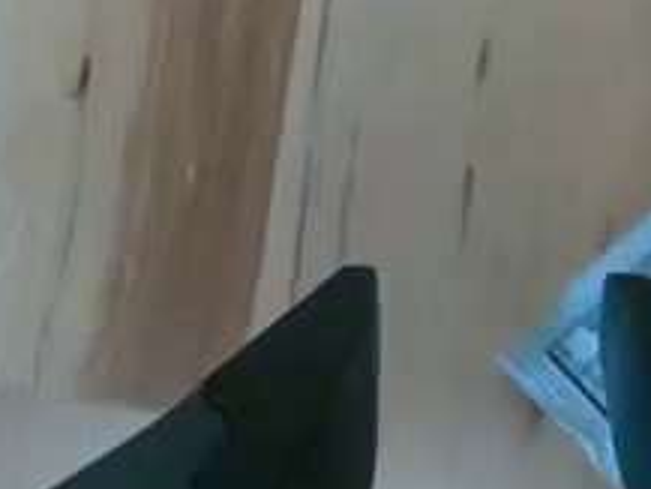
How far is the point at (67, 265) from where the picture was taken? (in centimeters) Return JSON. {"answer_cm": 13.0}
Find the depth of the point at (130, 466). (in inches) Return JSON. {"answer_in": 2.6}
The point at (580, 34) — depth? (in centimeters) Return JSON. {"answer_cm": 12.4}
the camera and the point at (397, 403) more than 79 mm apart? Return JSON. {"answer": true}
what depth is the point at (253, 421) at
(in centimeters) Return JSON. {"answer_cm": 7.2}
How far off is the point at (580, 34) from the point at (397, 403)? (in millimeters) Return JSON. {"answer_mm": 54}
